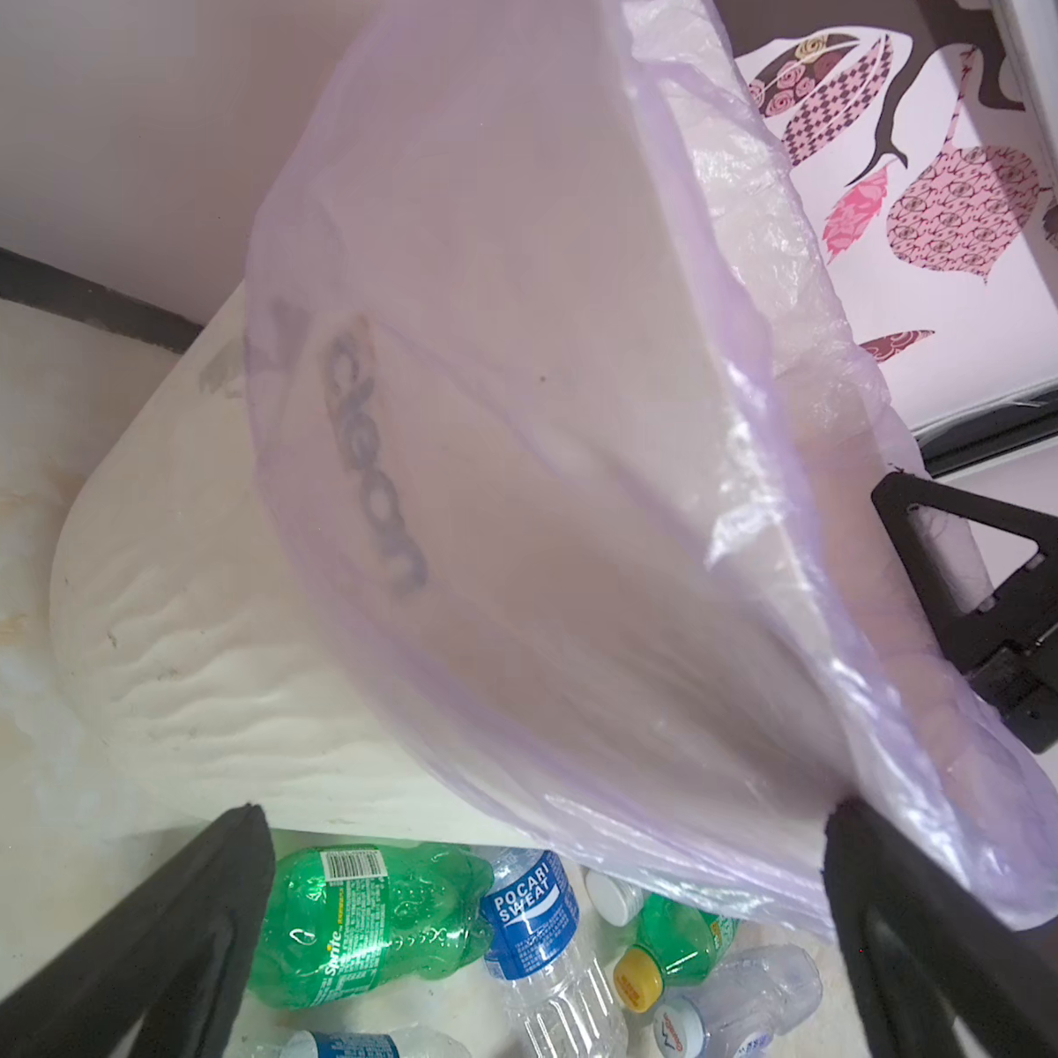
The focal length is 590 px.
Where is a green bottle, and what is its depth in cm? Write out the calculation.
Position in the image: (683, 942)
Edge pixels: (635, 943), (707, 975)
Apparent size = √((707 − 635)² + (975 − 943)²) = 79 px
True size ≈ 5.8 cm
Distance from the camera = focal length × true size ÷ apparent size = 590 × 5.8 ÷ 79 = 43.3 cm
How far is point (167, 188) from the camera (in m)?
0.320
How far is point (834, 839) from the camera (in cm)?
8.7
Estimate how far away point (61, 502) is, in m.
0.299
